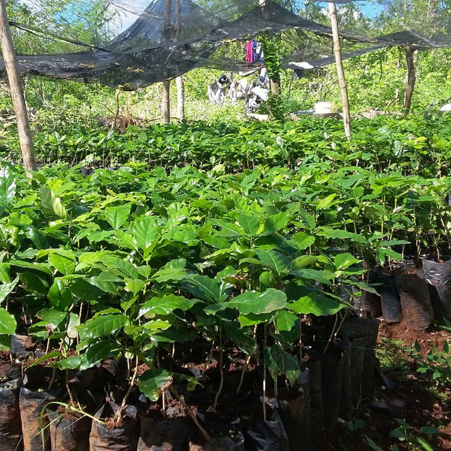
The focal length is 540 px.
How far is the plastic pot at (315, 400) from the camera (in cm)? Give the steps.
Edge pixels: (314, 361), (318, 450)
True span: about 30.3 cm
Span in the image = sqrt((318 - 314)^2 + (450 - 361)^2) = 89 px
Depth = focal length * true span / span in the image = 540 * 30.3 / 89 = 183.8 cm
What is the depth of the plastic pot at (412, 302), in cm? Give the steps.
Edge pixels: (406, 265), (419, 331)
True span: about 36.7 cm
Span in the image = sqrt((419 - 406)^2 + (331 - 265)^2) = 67 px
Depth = focal length * true span / span in the image = 540 * 36.7 / 67 = 295.8 cm
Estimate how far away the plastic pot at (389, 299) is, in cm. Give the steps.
Edge pixels: (385, 274), (393, 323)
True span: about 27.8 cm
Span in the image = sqrt((393 - 385)^2 + (323 - 274)^2) = 50 px
Depth = focal length * true span / span in the image = 540 * 27.8 / 50 = 300.2 cm
